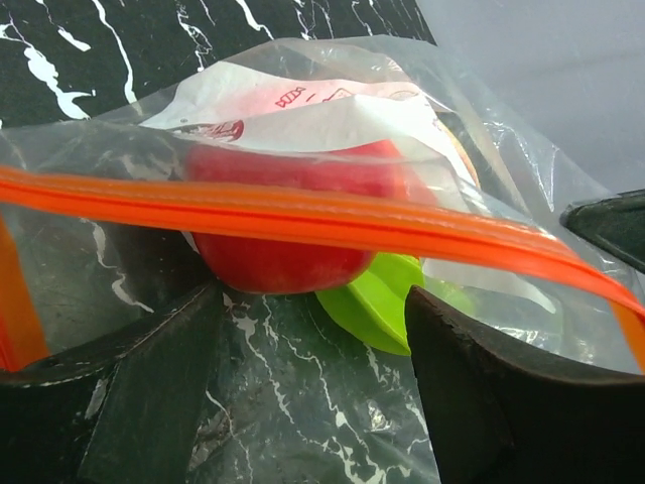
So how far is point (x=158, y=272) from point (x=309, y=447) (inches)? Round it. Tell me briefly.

The estimated distance from point (x=309, y=447) to point (x=158, y=272) is 4 inches.

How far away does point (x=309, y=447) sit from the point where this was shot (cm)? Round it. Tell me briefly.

Point (x=309, y=447) has a depth from the camera of 18 centimetres.

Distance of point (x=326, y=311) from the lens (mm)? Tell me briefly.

The distance between the lens and point (x=326, y=311) is 205 millimetres.

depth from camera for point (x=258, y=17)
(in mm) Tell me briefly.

The depth of point (x=258, y=17) is 233 millimetres.

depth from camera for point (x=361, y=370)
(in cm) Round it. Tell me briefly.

In this image, the depth of point (x=361, y=370) is roughly 21 centimetres.

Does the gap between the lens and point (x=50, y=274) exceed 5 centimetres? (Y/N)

Y

